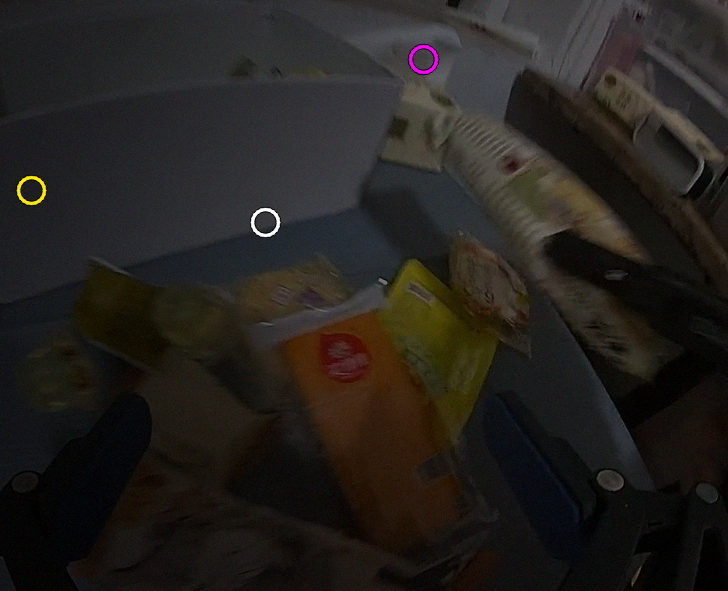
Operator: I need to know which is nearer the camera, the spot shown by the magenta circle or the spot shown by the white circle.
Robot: spot shown by the white circle
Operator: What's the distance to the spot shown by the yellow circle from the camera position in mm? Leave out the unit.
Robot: 140
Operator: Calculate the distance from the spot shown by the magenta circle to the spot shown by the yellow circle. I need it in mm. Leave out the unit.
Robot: 350
